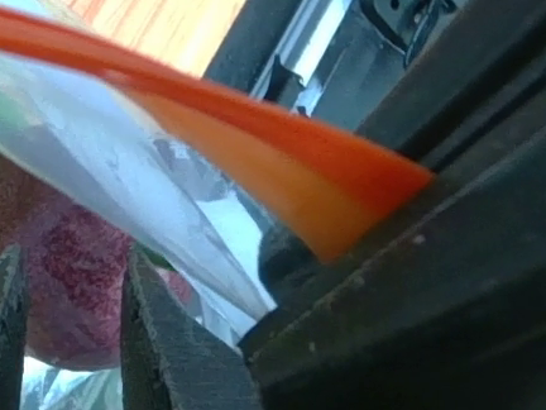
closest to cam between the spot at x=405, y=28 and the spot at x=144, y=405?
The spot at x=144, y=405
Estimate the real-world distance between the spot at x=244, y=6 and the spot at x=144, y=405.
Around 294 mm
What is the range offset of the spot at x=388, y=49 behind the spot at x=244, y=6?
Around 59 mm
Camera distance of the spot at x=416, y=3?
Around 429 mm
Can you estimate how far the spot at x=388, y=49 is from the spot at x=405, y=28?
Around 13 mm
